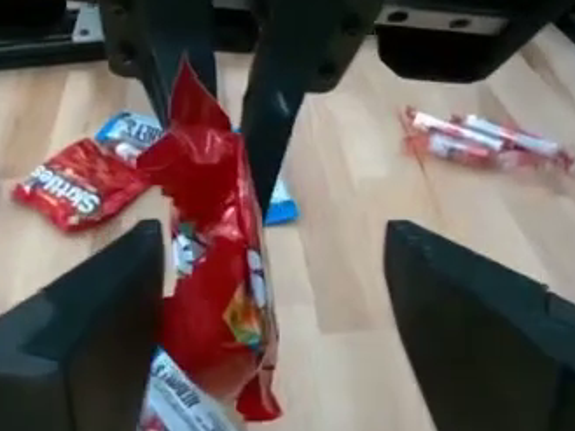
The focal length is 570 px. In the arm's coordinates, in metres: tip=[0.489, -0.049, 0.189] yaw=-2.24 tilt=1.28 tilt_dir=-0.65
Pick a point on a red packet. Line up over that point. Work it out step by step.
Red packet: at (187, 164)
Going straight down, the gripper lands: below the picture
Offset right in the picture: about -0.018 m
Offset up in the picture: about 0.016 m
Picture right, in the arm's axes = (cos(yaw), sin(yaw)) = (cos(-2.24), sin(-2.24)) = (-0.620, -0.784)
Picture up, in the arm's axes = (-sin(yaw), cos(yaw)) = (0.784, -0.620)
Move = offset right * picture right + offset up * picture up = -0.018 * (-0.620, -0.784) + 0.016 * (0.784, -0.620) = (0.024, 0.004) m
Target = tip + move = (0.489, -0.049) + (0.024, 0.004) = (0.513, -0.045) m
Length of the move = sqrt(0.024^2 + 0.004^2) = 0.024 m
Lined up before the move (within 0.02 m)? 0.024 >= 0.02, so no
